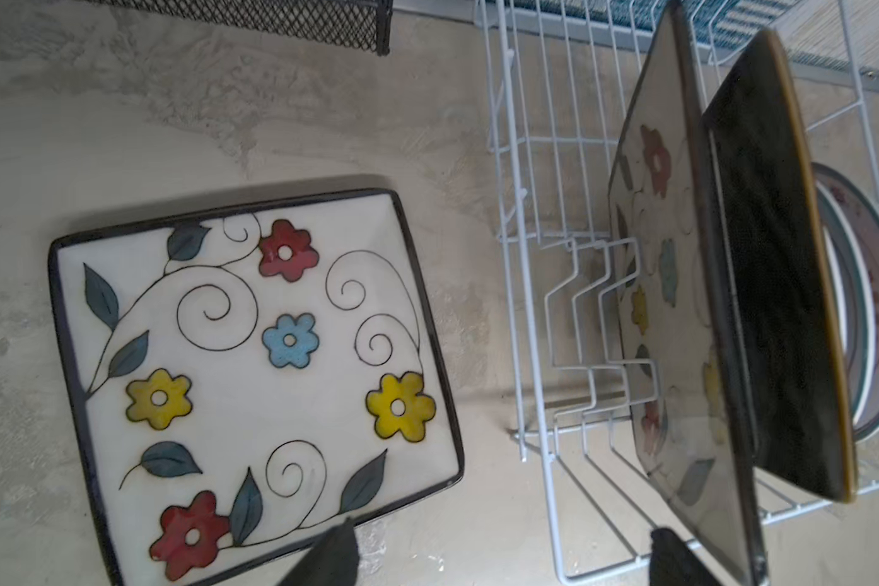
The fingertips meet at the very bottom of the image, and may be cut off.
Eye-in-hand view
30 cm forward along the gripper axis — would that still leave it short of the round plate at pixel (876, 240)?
nope
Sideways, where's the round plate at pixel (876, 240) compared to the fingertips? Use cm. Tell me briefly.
21.3 cm to the right or so.
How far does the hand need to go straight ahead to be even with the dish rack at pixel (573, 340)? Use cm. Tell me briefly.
Estimated 25.7 cm.
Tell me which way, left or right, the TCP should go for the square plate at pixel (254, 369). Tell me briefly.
Left, that's it.
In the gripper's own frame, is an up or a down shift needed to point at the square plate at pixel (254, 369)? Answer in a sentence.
Go down.
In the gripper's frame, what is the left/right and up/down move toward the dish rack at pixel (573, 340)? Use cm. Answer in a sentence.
It's 6.7 cm to the right and 9.9 cm down in the gripper's frame.
